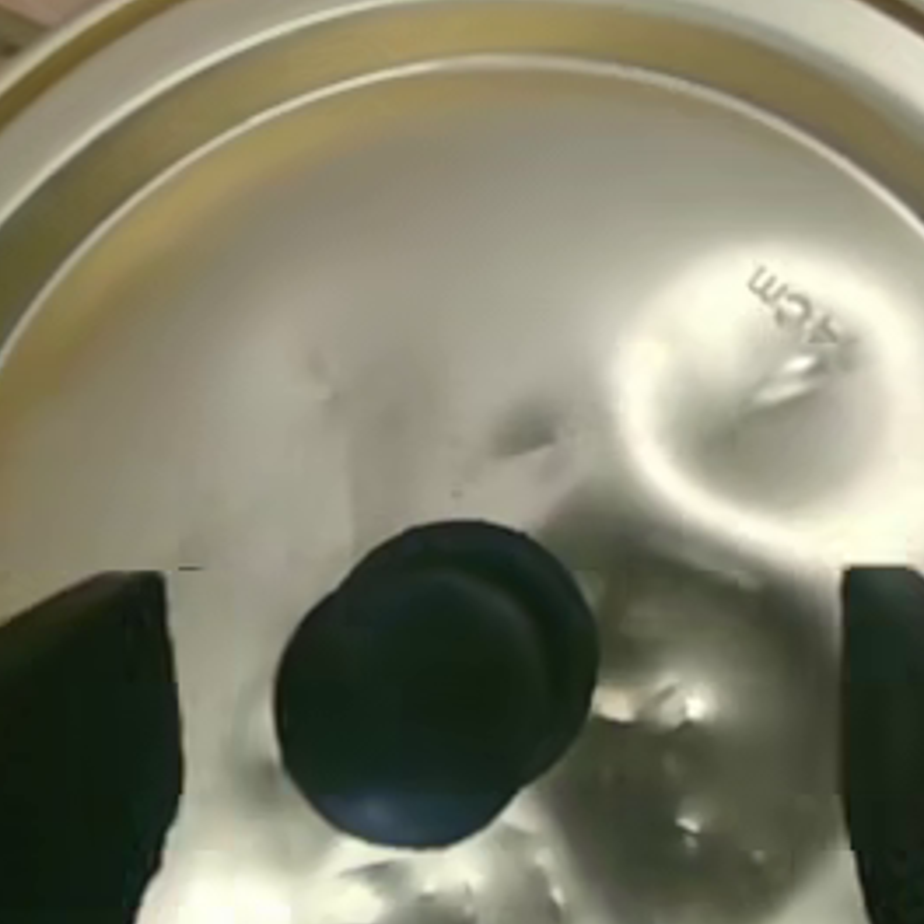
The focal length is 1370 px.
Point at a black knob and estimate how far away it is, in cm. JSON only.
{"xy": [435, 677], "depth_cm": 11.4}
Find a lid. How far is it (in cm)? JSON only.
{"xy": [908, 362], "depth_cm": 14.4}
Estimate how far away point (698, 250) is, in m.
0.15
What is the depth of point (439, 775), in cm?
11.3
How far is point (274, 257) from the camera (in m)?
0.15
